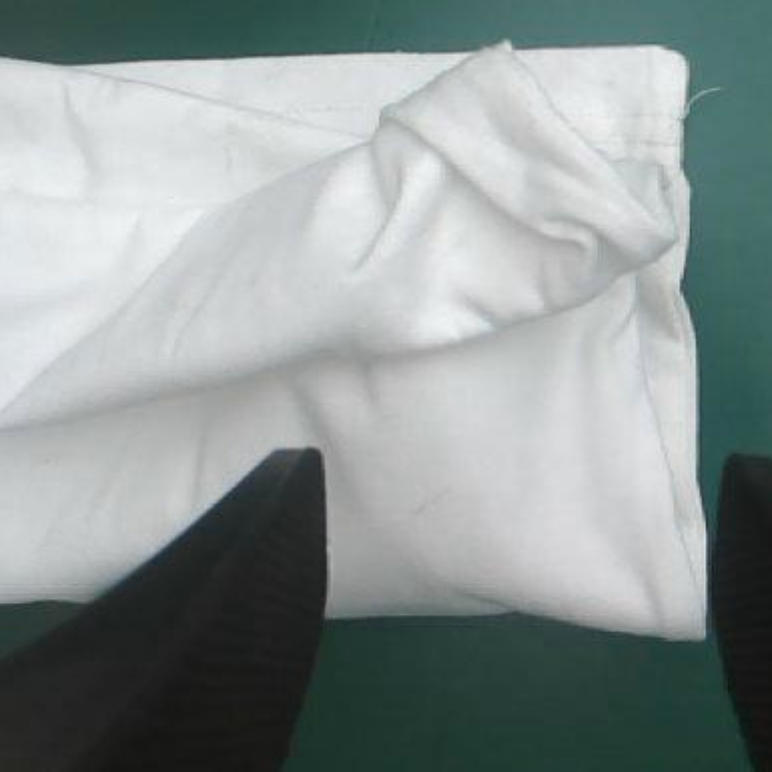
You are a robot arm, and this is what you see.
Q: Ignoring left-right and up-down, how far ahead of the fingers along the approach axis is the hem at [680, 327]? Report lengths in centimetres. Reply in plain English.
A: The approach depth from the fingertips to the hem at [680, 327] is about 10cm.
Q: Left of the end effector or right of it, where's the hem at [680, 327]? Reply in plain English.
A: In the photo, the hem at [680, 327] is found to the right of the gripper.
